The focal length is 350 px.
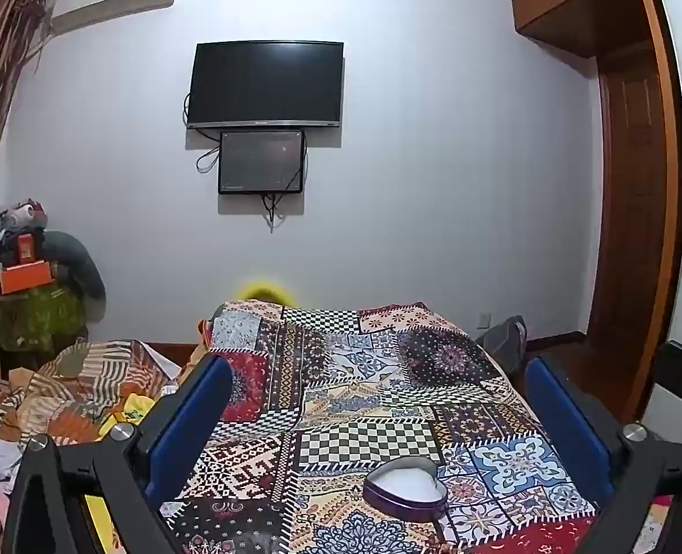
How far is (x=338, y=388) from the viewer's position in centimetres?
76.7

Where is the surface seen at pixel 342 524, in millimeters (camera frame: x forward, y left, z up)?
(337, 6, -289)

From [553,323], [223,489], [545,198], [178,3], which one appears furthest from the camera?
[553,323]

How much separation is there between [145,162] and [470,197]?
1696 mm

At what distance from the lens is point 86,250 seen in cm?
142.2

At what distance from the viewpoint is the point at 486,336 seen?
68.93 inches

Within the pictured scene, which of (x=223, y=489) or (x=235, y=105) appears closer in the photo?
(x=223, y=489)

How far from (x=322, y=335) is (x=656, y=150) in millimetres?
2014

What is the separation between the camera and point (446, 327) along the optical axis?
41.03 inches

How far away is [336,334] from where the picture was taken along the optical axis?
3.415 feet

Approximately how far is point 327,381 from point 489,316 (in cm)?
145.8

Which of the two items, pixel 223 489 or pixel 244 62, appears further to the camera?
pixel 244 62

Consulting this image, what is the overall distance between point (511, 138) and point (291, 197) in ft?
4.112

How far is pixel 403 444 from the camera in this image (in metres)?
0.492

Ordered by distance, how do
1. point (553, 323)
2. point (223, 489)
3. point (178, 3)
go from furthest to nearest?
point (553, 323)
point (178, 3)
point (223, 489)

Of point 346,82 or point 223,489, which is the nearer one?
point 223,489

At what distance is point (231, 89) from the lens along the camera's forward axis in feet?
4.606

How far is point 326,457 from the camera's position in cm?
45.9

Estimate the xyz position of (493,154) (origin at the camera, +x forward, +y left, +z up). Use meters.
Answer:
(1.715, -0.830, 0.668)

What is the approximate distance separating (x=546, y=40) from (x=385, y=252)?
1.720m

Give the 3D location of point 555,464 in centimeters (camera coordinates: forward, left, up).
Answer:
(39.0, -30.1, -28.2)

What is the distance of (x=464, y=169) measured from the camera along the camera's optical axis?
1.711 m

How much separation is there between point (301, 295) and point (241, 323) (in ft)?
2.772
